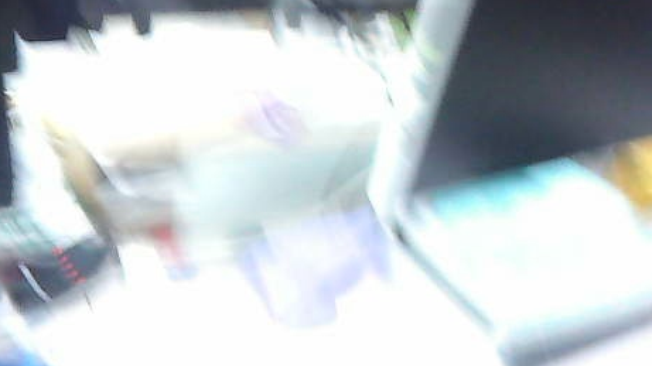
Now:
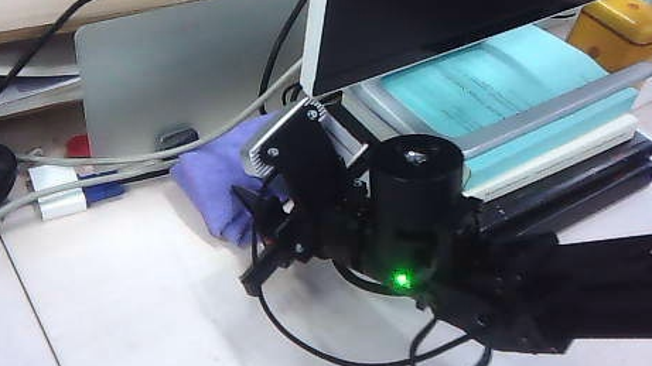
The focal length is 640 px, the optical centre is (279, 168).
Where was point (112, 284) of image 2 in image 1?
[182, 354]
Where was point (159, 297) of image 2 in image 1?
out of view
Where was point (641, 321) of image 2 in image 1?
moved
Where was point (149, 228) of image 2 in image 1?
[216, 308]
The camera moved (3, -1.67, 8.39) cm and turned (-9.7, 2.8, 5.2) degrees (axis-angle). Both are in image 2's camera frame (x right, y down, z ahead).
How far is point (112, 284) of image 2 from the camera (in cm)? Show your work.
Match in image 1: (182, 354)
Lens distortion: small
Corrected for the turn = (182, 354) rotated by (9.7, -2.8, -5.2) degrees = (166, 251)
Parallax in x = 166 - 112 = 54 px
Pixels from centre = 166 - 279 = -113 px
Depth = (focal length * move right - pixels from centre * move ahead) / parallax = (640 * 3 - (-113) * 8.39) / 54 = (1920 - (-948.07)) / 54 = 2868.07 / 54 = 53.1 cm
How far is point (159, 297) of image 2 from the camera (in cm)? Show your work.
Match in image 1: out of view, so can't triangulate
Depth ≈ 52.9 cm
